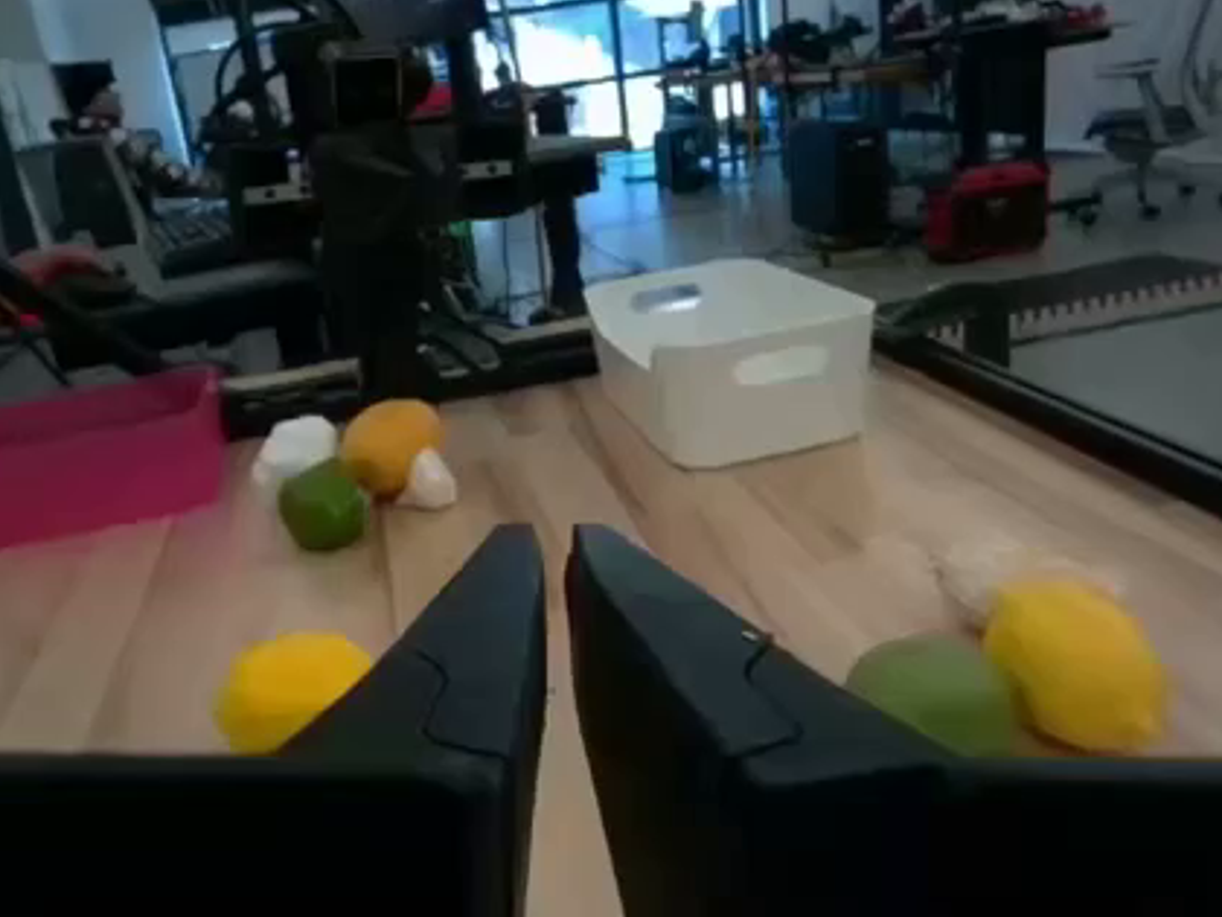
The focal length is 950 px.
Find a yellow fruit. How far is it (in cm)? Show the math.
Location: (298, 671)
Edges: (223, 733), (339, 636)
Size in pixels = √((339 − 223)² + (733 − 636)²) = 151 px
Physical size ≈ 5.5 cm
Distance = focal length × physical size / size in pixels = 950 × 5.5 / 151 = 34.6 cm
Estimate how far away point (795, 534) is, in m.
0.48
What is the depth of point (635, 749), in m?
0.08
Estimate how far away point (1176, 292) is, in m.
3.18
